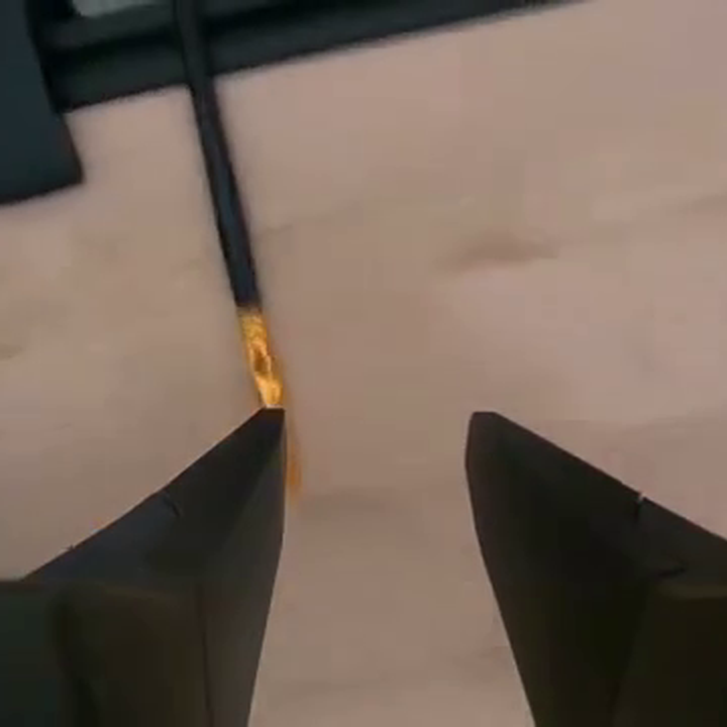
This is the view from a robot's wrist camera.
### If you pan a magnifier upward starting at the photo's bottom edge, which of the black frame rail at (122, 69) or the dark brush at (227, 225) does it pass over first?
the dark brush

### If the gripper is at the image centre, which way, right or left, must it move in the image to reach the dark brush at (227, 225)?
left

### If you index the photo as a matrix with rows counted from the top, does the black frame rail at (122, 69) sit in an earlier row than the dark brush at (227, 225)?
yes

